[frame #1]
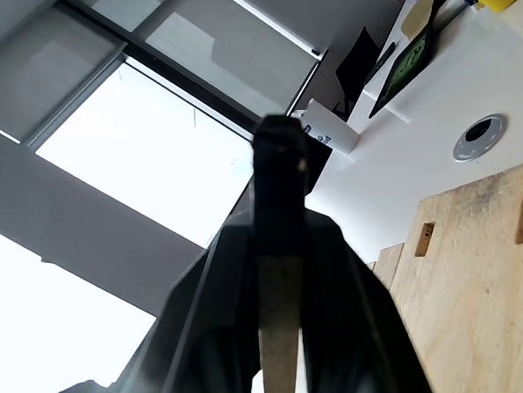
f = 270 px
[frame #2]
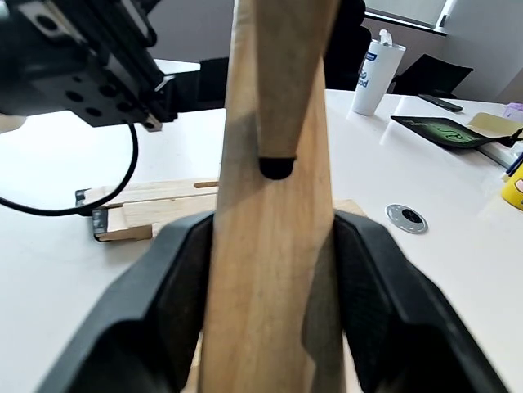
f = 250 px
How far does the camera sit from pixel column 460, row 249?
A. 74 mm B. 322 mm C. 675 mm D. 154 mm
B.
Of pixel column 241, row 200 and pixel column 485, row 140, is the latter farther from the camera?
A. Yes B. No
A.
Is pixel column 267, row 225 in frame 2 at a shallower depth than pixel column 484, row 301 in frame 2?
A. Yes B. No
A.
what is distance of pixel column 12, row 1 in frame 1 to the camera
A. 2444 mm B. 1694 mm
B.
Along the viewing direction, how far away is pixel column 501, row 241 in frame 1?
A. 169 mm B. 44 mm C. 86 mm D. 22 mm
A.
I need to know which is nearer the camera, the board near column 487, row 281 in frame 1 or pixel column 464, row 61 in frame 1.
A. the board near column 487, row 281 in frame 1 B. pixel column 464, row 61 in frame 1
A.
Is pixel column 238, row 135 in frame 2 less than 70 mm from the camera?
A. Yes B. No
B.
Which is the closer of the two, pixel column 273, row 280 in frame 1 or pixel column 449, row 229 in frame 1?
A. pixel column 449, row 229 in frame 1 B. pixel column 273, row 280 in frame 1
B.
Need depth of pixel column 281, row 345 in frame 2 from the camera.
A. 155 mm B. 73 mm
B.
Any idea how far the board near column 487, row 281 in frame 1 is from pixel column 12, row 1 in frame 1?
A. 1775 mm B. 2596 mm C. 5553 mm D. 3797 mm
B.
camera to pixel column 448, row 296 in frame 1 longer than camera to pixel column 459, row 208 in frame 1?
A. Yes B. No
B.
